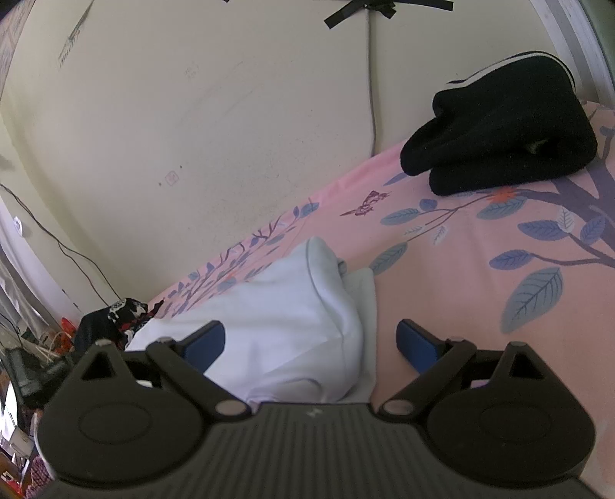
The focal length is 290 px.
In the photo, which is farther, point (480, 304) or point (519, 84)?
point (519, 84)

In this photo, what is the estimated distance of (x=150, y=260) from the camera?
0.681 m

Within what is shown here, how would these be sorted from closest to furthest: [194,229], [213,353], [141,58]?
[213,353] → [141,58] → [194,229]

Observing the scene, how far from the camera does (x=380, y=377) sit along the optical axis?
13.6cm

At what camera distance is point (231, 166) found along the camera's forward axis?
1.619ft

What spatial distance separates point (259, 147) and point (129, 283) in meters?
0.634

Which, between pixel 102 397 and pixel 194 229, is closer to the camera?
pixel 102 397

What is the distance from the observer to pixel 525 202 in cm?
16.4

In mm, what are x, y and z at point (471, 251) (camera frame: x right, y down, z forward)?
(101, -4, 169)

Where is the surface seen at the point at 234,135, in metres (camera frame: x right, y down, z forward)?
(-0.147, -0.215, 0.457)

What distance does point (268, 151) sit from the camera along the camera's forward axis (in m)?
0.467

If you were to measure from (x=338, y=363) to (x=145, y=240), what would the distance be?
2.279 ft

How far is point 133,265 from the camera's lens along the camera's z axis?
707mm

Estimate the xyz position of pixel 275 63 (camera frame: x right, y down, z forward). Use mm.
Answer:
(-67, -307, 373)

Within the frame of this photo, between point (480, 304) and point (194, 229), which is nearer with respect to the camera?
point (480, 304)

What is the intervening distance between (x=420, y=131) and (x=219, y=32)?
0.370m

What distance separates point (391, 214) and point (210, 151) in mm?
370

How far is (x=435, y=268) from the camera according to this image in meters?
0.181

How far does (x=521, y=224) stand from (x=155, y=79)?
59.9 cm

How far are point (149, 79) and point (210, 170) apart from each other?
239 mm

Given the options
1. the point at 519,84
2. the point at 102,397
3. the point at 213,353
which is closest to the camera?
the point at 102,397

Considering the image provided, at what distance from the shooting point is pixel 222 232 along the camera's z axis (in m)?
0.587

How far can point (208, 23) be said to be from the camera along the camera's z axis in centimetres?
33.5
